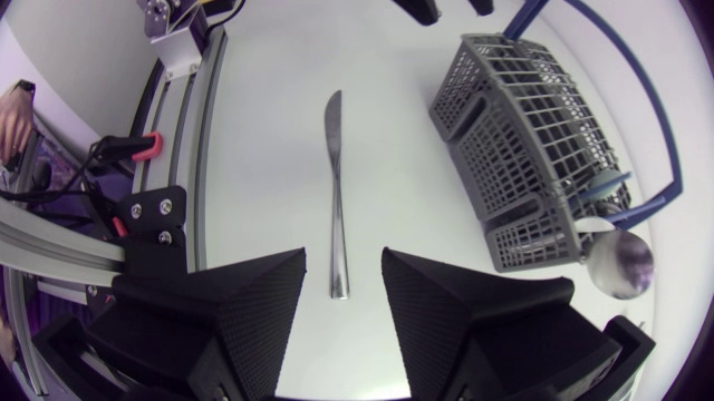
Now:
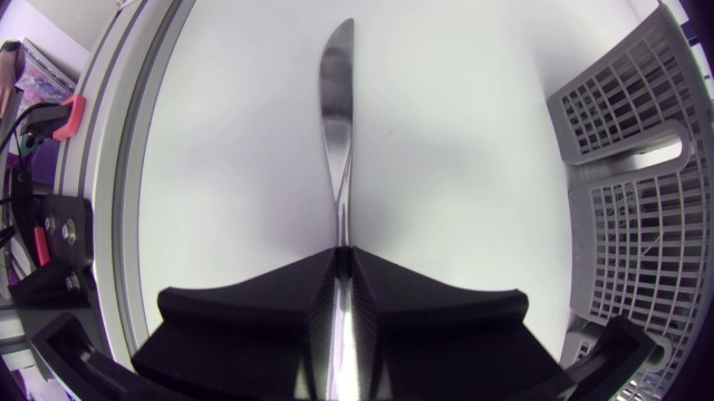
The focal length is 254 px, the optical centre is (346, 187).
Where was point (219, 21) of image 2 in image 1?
[243, 92]
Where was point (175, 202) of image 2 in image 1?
[234, 188]
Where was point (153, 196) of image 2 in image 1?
[216, 187]
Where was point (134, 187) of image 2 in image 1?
[202, 183]
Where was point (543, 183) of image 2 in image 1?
[432, 154]
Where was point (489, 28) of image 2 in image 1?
[393, 81]
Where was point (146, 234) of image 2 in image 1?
[211, 210]
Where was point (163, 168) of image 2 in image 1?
[223, 172]
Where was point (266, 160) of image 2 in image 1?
[286, 161]
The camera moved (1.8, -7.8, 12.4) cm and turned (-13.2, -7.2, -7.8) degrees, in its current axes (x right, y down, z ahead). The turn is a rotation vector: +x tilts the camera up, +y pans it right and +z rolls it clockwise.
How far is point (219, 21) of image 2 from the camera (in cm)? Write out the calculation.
Match in image 1: (243, 92)
Lens distortion: too large to triangulate
Estimated depth ~ 13.8 cm
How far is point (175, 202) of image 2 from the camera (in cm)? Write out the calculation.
Match in image 1: (234, 188)
Lens distortion: too large to triangulate
Estimated depth ~ 12.1 cm
